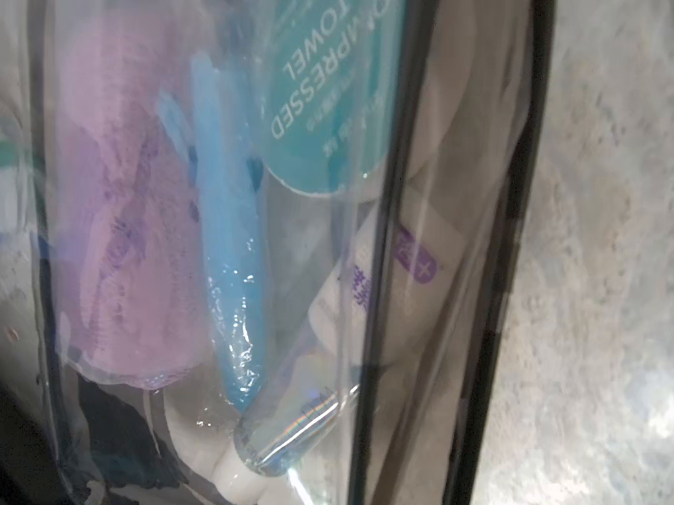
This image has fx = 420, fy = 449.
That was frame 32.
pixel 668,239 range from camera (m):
0.113
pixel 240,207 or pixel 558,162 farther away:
pixel 240,207
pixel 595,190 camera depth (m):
0.119
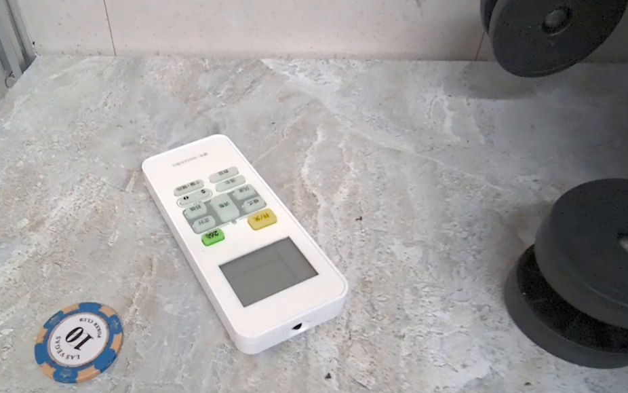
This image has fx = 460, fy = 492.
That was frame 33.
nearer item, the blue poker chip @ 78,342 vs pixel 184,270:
blue poker chip @ 78,342
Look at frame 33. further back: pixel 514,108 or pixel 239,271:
pixel 514,108
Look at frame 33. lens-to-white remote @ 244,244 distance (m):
0.216
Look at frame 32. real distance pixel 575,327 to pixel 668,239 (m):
0.031
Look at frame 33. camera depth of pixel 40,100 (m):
0.337
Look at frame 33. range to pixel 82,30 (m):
0.417
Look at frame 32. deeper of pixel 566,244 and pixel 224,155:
pixel 224,155
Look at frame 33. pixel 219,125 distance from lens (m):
0.319
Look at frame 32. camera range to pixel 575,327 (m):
0.123
